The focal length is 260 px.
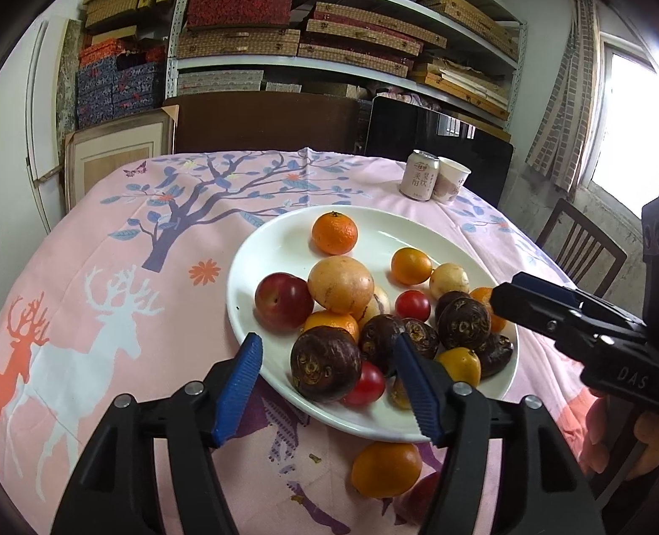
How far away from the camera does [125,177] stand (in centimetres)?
38.5

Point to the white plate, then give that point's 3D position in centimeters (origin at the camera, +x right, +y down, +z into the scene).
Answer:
[277,245], at (-4.9, -2.1, 24.0)

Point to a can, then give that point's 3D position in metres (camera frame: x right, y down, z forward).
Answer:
(420,180), at (0.170, -0.162, 0.445)

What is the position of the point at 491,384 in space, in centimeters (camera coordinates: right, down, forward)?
(12.1, 8.7, 15.1)

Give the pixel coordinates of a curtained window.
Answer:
[626, 123]

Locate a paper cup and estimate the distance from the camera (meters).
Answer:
[452, 184], 0.451 meters

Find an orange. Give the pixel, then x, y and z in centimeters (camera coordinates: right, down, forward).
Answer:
[386,469], at (2.9, 10.0, 9.7)

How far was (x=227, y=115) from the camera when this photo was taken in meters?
0.917

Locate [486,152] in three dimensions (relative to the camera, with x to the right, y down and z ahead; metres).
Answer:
(0.895, -0.662, 1.180)

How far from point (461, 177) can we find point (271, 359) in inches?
18.55

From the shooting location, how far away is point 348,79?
1037 millimetres

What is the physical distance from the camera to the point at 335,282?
15.4 cm

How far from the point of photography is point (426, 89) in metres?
1.033

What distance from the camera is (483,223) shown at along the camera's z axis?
0.430 m

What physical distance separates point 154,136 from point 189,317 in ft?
3.539

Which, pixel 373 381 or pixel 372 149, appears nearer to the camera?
pixel 373 381

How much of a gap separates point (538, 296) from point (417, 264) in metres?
0.136

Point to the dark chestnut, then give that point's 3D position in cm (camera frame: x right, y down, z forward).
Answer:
(325, 363), at (-0.2, 4.7, 12.0)

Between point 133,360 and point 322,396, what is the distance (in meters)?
0.140

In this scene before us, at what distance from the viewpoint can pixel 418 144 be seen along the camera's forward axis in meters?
1.098

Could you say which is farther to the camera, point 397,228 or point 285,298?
point 397,228

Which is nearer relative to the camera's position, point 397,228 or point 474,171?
point 397,228

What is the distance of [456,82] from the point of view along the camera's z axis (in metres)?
0.970
